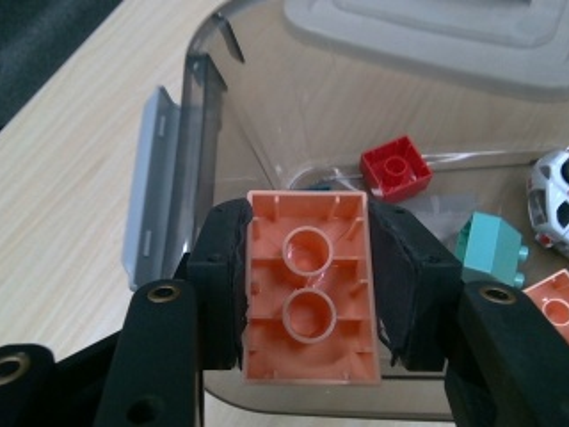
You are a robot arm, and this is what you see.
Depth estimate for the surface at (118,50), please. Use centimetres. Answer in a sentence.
Measured from the camera, the surface at (118,50) is 35.5 centimetres away.

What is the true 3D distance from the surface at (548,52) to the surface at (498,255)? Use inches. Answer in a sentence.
From the surface at (548,52) to the surface at (498,255) it is 6.6 inches.

